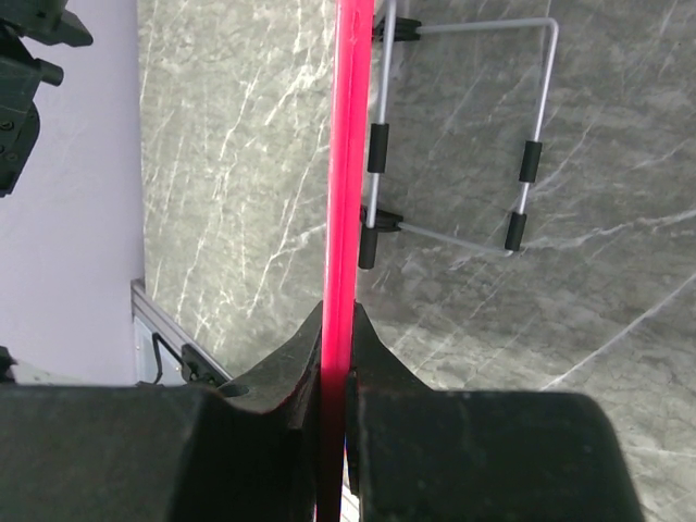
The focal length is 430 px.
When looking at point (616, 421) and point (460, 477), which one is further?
point (616, 421)

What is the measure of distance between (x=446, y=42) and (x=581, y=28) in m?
0.09

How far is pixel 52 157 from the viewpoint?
62.2 cm

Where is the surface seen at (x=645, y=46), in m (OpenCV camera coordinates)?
(0.160, -0.118, 0.234)

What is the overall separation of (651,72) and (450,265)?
178 millimetres

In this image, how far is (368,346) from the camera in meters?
0.10

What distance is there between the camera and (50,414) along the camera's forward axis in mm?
33

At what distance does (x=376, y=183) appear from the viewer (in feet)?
1.21

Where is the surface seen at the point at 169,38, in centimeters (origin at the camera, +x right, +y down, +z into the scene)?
(-24.7, -29.0, 55.7)

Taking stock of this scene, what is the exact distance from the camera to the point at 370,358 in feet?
0.30

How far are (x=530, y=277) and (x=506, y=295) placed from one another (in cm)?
2.3

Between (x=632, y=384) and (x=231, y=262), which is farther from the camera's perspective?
(x=231, y=262)

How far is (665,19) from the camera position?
0.23 metres

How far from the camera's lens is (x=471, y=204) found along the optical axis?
0.32 meters

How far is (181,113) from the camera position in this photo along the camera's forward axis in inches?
22.53

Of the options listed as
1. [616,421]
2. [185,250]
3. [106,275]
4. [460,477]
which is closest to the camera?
[460,477]

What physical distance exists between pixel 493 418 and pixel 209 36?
1.867 feet

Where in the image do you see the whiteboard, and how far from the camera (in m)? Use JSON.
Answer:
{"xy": [468, 131], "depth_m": 0.312}
